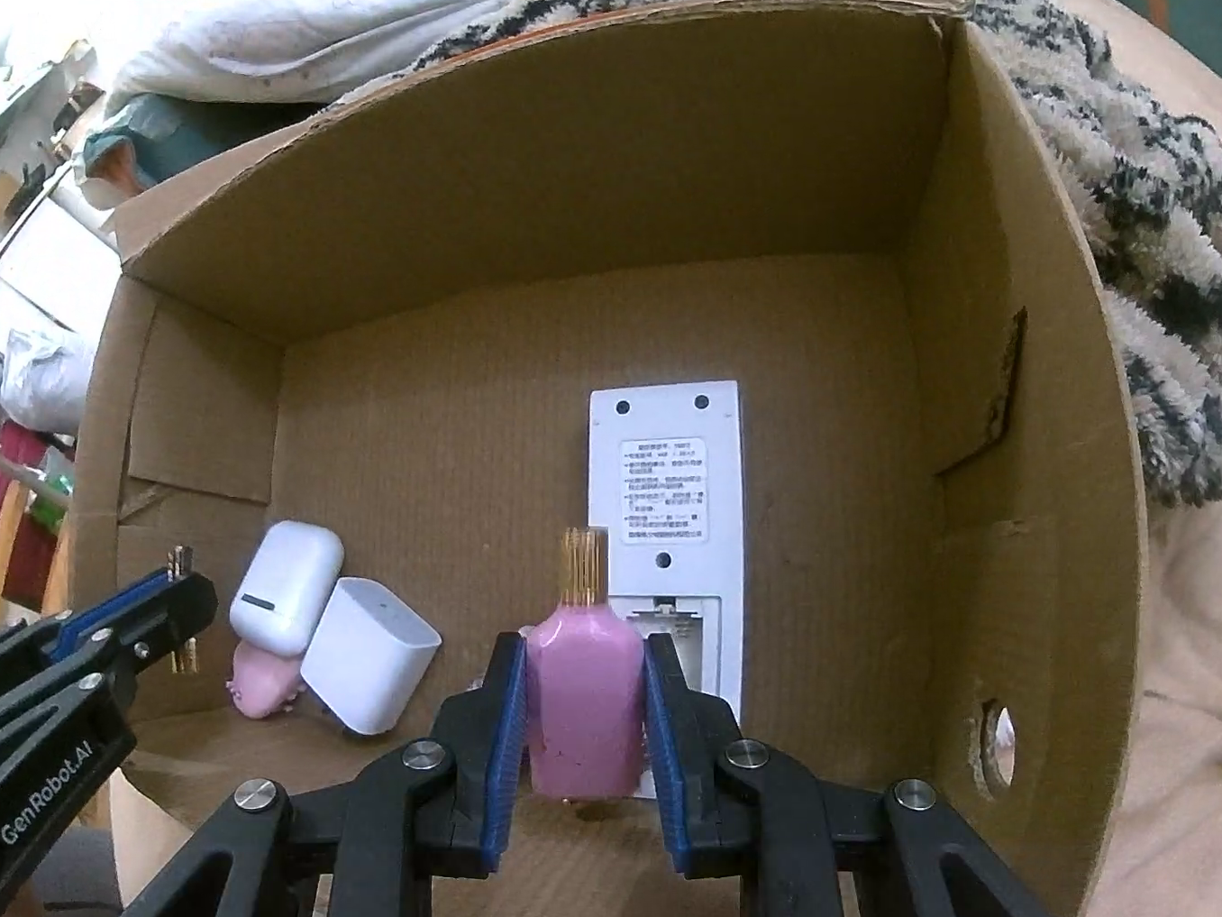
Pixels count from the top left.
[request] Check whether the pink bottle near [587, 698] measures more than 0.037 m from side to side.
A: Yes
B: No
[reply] B
